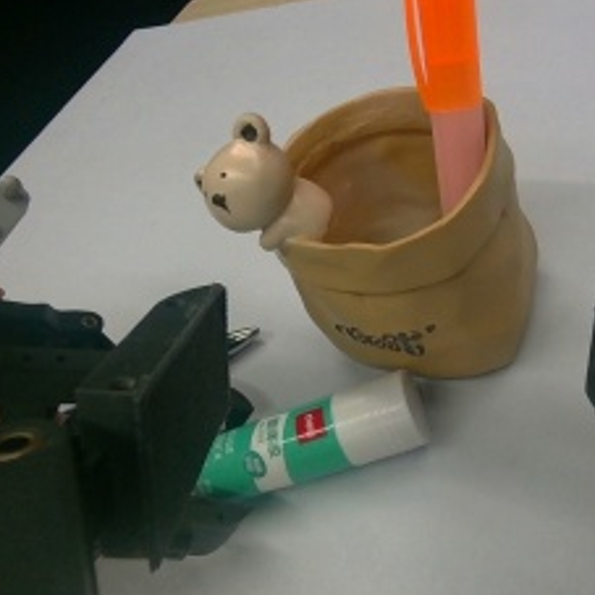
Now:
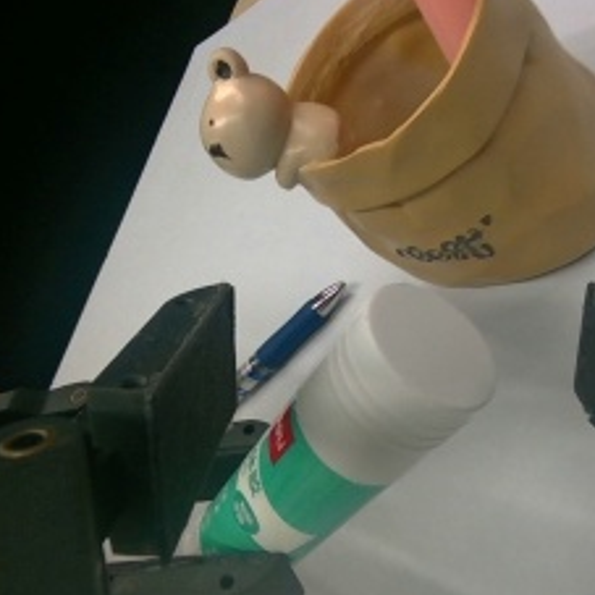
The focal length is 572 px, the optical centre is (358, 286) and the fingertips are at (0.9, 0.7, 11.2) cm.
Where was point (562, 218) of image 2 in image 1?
[486, 341]
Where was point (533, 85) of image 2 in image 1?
[501, 235]
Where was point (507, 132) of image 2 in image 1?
[474, 268]
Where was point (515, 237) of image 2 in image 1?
[445, 346]
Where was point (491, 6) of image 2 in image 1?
[493, 172]
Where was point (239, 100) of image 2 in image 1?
[256, 164]
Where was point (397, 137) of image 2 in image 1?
[392, 248]
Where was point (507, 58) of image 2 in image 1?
[491, 212]
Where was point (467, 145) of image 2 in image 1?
[443, 271]
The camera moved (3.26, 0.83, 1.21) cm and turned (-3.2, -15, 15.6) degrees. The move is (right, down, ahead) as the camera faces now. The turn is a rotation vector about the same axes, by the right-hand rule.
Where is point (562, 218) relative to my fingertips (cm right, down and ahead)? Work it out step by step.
In image 1: (486, 341)
Lens distortion: small
Corrected for the turn = (486, 341) rotated by (3.2, 15, -15.6) degrees = (662, 251)
Parallax in x = 662 − 562 = 100 px
Pixels from centre = 662 − 358 = 304 px
Depth = (focal length × move right − pixels from centre × move ahead) ÷ parallax = (572 × 3.26 − 304 × 1.21) ÷ 100 = (1864.72 − 367.84) ÷ 100 = 1496.88 ÷ 100 = 15.0 cm
Right of the camera = (x − centre x) × depth ÷ focal length = (562 − 358) × 15.0 ÷ 572 = 5.3 cm
Down from the camera = (y − centre y) × depth ÷ focal length = (218 − 286) × 15.0 ÷ 572 = -1.8 cm
Offset = (right, down, depth) − fingertips = (5.3, -1.8, 15.0) − (0.9, 0.7, 11.2) = (4.4, -2.5, 3.8) cm
Between the fingers? no
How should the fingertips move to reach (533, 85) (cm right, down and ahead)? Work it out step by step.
In image 1: (501, 235)
Lens distortion: small
Corrected for the turn = (501, 235) rotated by (3.2, 15, -15.6) degrees = (649, 133)
Parallax in x = 649 − 533 = 116 px
Pixels from centre = 649 − 358 = 291 px
Depth = (focal length × move right − pixels from centre × move ahead) ÷ parallax = (572 × 3.26 − 291 × 1.21) ÷ 116 = (1864.72 − 352.11) ÷ 116 = 1512.61 ÷ 116 = 13.0 cm
Right of the camera = (x − centre x) × depth ÷ focal length = (533 − 358) × 13.0 ÷ 572 = 4.0 cm
Down from the camera = (y − centre y) × depth ÷ focal length = (85 − 286) × 13.0 ÷ 572 = -4.6 cm
Offset = (right, down, depth) − fingertips = (4.0, -4.6, 13.0) − (0.9, 0.7, 11.2) = (3.1, -5.3, 1.8) cm
Between the fingers? no
